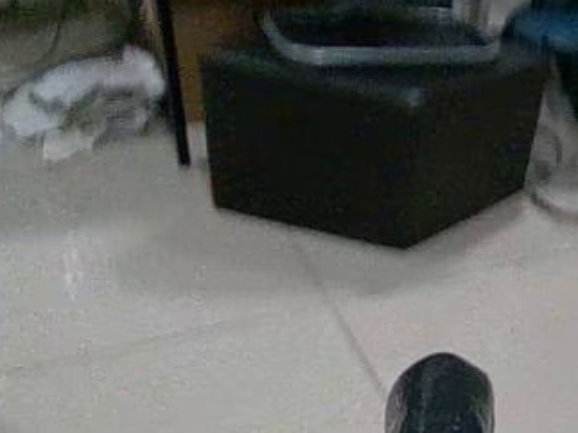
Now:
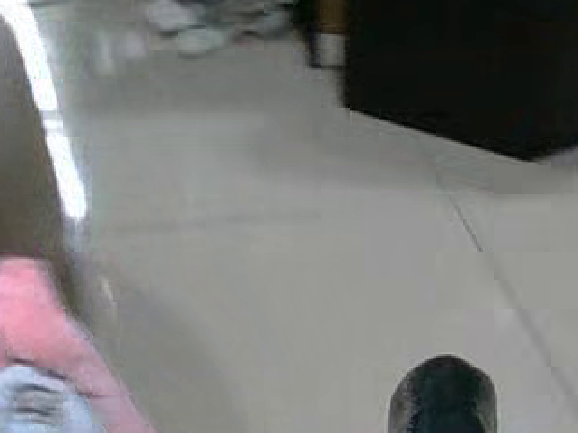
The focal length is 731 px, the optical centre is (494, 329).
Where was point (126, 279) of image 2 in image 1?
[3, 427]
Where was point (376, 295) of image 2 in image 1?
[259, 413]
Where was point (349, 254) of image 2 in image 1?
[230, 372]
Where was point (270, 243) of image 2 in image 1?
[150, 369]
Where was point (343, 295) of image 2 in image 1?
[227, 417]
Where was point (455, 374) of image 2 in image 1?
on the gripper
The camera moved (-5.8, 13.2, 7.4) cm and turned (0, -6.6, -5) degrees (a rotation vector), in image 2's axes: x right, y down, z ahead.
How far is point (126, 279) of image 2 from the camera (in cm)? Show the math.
In image 1: (3, 427)
Lens distortion: small
Corrected for the turn = (3, 427) rotated by (0, 6.6, 5) degrees = (111, 384)
Shift in y = 384 - 279 = 105 px
Pixels from centre = 384 - 329 = 55 px
Depth = (focal length × move down - pixels from centre × move ahead) / shift = (731 × 13.2 - 55 × 7.4) / 105 = (9649.2 - 407) / 105 = 9242.2 / 105 = 88.0 cm
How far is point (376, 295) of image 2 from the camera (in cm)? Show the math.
In image 1: (259, 413)
Lens distortion: small
Corrected for the turn = (259, 413) rotated by (0, 6.6, 5) degrees = (343, 394)
Shift in y = 394 - 295 = 99 px
Pixels from centre = 394 - 329 = 65 px
Depth = (focal length × move down - pixels from centre × move ahead) / shift = (731 × 13.2 - 65 × 7.4) / 99 = (9649.2 - 481) / 99 = 9168.2 / 99 = 92.6 cm
